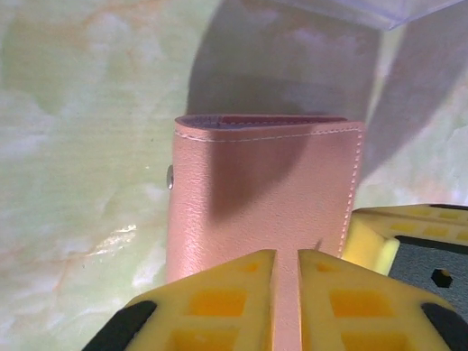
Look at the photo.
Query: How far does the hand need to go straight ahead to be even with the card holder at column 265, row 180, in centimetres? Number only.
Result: 1.4
